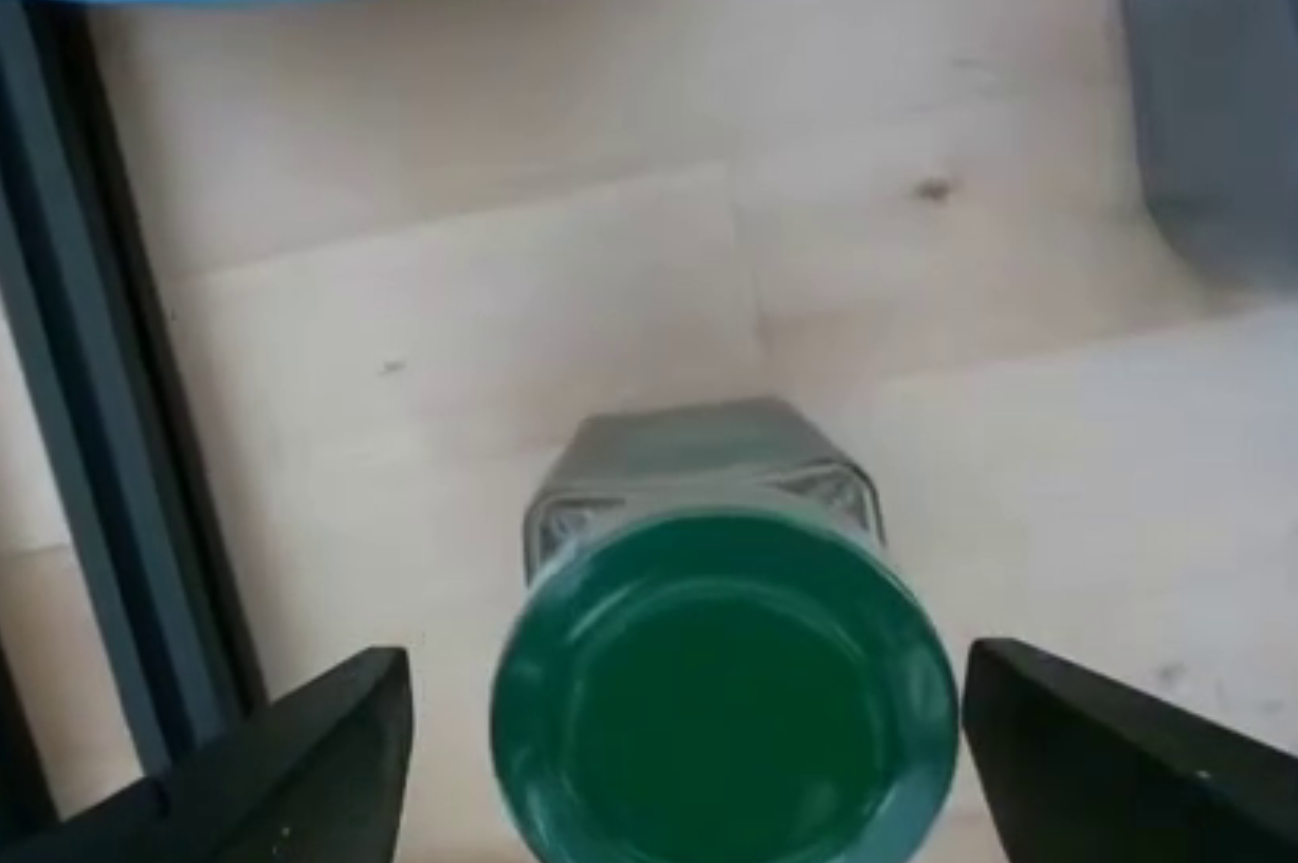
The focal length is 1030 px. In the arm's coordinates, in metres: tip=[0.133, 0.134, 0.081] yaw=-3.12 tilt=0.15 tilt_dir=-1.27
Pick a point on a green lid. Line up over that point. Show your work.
Green lid: at (721, 721)
Where the gripper would land: (680, 675)
Error right in the image ≈ 0.003 m
Error up in the image ≈ 0.003 m
Image right, in the arm's axes = (cos(yaw), sin(yaw)) = (cos(-3.12), sin(-3.12)) = (-1.000, -0.022)
Image up, in the arm's axes = (-sin(yaw), cos(yaw)) = (0.022, -1.000)
Move = error right * image right + error up * image up = 0.003 * (-1.000, -0.022) + 0.003 * (0.022, -1.000) = (-0.003, -0.003) m
New position = tip + move = (0.133, 0.134) + (-0.003, -0.003) = (0.130, 0.131) m
Distance to move = sqrt((-0.003)^2 + (-0.003)^2) = 0.004 m
Lined up before moving (within 0.02 m)? 0.004 < 0.02, so yes
